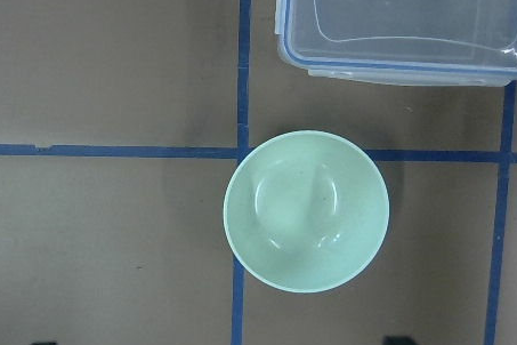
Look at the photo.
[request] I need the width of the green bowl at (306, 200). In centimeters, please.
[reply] 13.2
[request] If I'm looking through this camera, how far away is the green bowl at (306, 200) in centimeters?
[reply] 47.6
